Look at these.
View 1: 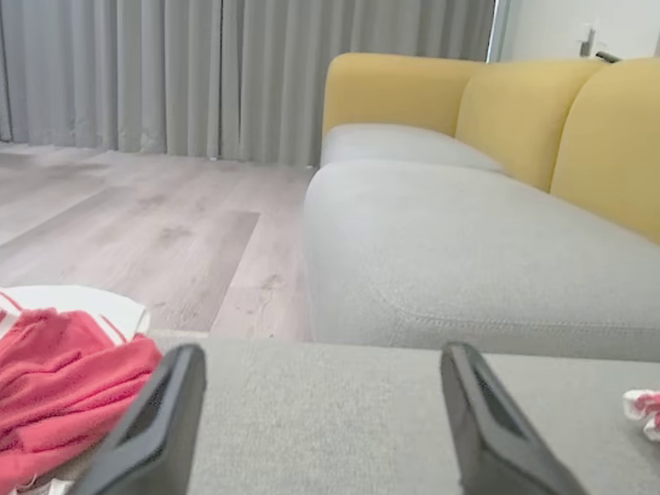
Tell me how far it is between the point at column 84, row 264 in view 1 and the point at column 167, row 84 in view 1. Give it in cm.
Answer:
The Euclidean distance from the point at column 84, row 264 in view 1 to the point at column 167, row 84 in view 1 measures 223 cm.
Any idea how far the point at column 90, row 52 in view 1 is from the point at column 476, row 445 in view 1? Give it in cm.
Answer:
The direct distance between the point at column 90, row 52 in view 1 and the point at column 476, row 445 in view 1 works out to 398 cm.
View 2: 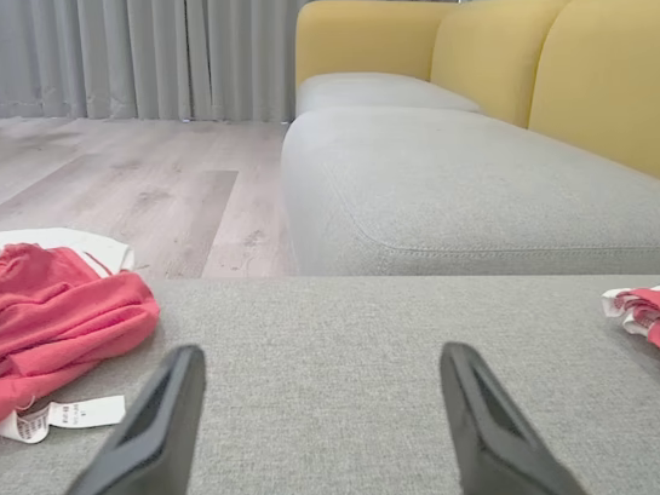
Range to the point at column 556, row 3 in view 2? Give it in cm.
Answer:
The picture puts the point at column 556, row 3 in view 2 at a depth of 170 cm.
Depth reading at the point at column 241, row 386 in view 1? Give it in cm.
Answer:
The depth at the point at column 241, row 386 in view 1 is 38 cm.
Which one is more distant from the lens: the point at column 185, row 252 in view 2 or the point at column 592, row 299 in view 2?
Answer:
Of the two, the point at column 185, row 252 in view 2 and the point at column 592, row 299 in view 2, the farther is the point at column 185, row 252 in view 2.
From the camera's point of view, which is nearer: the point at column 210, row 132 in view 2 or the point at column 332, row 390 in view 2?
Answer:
Of the point at column 332, row 390 in view 2 and the point at column 210, row 132 in view 2, the one nearer the lens is the point at column 332, row 390 in view 2.
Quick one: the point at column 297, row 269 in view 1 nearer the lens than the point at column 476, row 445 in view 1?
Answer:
nope
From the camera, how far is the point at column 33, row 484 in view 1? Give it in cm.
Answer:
The depth of the point at column 33, row 484 in view 1 is 27 cm.
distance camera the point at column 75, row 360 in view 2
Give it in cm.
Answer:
Looking through the camera, the point at column 75, row 360 in view 2 is about 30 cm away.
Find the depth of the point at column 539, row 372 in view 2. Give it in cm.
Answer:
Along the camera's viewing axis, the point at column 539, row 372 in view 2 is 32 cm out.
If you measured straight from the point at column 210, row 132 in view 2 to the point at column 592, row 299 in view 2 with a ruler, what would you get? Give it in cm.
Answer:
As the crow flies, the point at column 210, row 132 in view 2 to the point at column 592, row 299 in view 2 is 304 cm.
